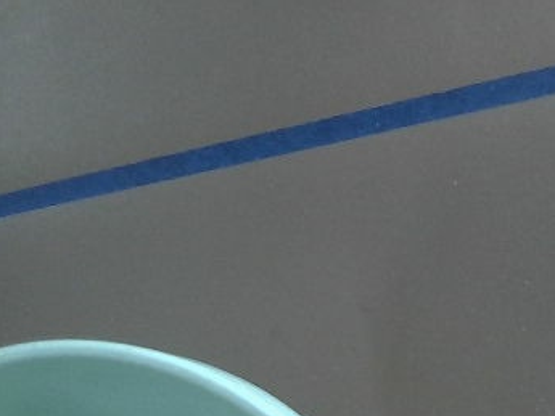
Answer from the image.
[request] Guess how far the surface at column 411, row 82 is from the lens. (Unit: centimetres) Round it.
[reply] 27 cm, roughly.
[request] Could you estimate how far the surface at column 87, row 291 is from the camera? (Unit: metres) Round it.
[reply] Roughly 0.30 m.
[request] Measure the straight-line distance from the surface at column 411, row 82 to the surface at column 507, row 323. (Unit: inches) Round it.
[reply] I'd say 4 in.
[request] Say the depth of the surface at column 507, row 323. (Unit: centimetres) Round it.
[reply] Approximately 24 cm.
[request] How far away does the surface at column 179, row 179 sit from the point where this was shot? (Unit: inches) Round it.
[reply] Its depth is about 12 in.
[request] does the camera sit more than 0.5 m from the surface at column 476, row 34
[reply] No
